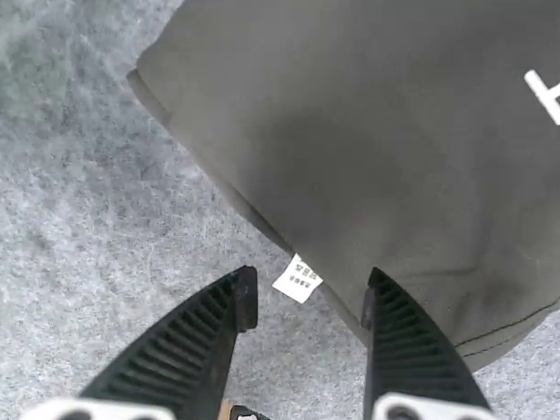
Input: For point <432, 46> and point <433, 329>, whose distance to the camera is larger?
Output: point <432, 46>
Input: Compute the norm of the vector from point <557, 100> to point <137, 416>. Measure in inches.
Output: 5.3 in
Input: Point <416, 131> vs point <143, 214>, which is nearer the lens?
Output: point <416, 131>
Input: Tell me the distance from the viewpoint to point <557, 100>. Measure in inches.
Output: 4.7 in
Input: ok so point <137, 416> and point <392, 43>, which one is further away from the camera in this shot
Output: point <392, 43>
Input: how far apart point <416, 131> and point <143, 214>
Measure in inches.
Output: 5.1 in
